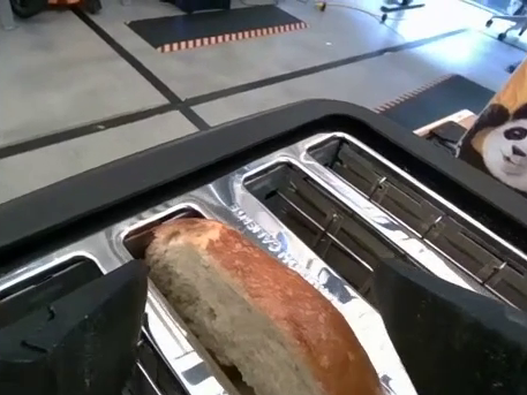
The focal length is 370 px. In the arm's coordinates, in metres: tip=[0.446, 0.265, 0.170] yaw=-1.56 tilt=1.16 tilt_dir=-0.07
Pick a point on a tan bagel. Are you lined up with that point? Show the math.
Tan bagel: at (257, 301)
Going straight down, the gripper lands at: (260, 276)
Offset right in the image: about -0.002 m
Offset up in the image: about -0.011 m
Image right, in the arm's axes = (cos(yaw), sin(yaw)) = (cos(-1.56), sin(-1.56)) = (0.011, -1.000)
Image up, in the arm's axes = (-sin(yaw), cos(yaw)) = (1.000, 0.011)
Move = offset right * image right + offset up * image up = -0.002 * (0.011, -1.000) + (-0.011) * (1.000, 0.011) = (-0.011, 0.002) m
Target = tip + move = (0.446, 0.265) + (-0.011, 0.002) = (0.435, 0.267) m
Distance to move = sqrt((-0.011)^2 + 0.002^2) = 0.011 m
Lined up (within 0.02 m)? 0.011 < 0.02, so yes
